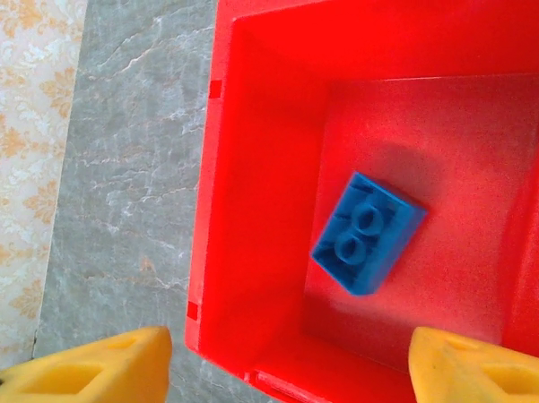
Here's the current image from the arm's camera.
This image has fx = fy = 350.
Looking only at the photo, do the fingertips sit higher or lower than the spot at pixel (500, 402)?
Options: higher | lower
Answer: higher
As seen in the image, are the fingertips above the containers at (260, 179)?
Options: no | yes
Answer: no
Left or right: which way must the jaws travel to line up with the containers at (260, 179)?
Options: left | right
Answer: left
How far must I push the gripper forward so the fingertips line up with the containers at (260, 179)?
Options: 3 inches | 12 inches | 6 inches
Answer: 3 inches
